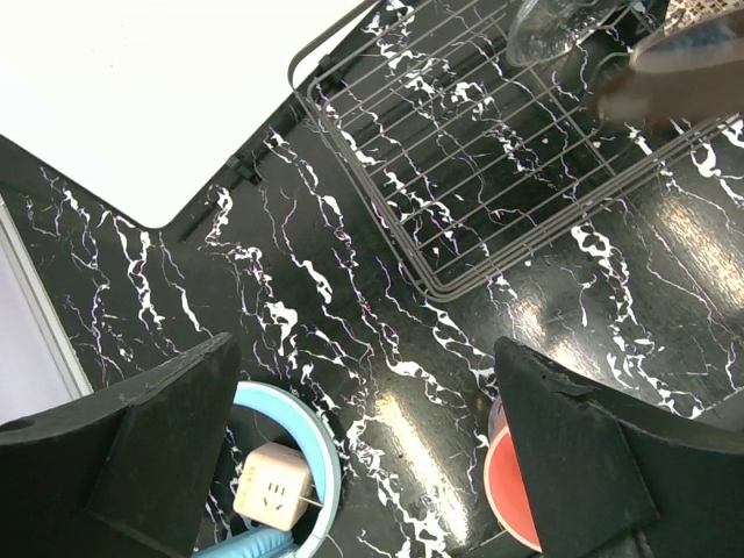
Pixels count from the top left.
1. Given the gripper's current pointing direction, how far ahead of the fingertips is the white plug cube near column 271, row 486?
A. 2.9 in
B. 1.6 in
B
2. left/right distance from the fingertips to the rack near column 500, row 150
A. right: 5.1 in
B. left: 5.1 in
A
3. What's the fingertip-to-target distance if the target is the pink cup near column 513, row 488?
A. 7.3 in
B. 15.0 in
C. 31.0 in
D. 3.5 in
A
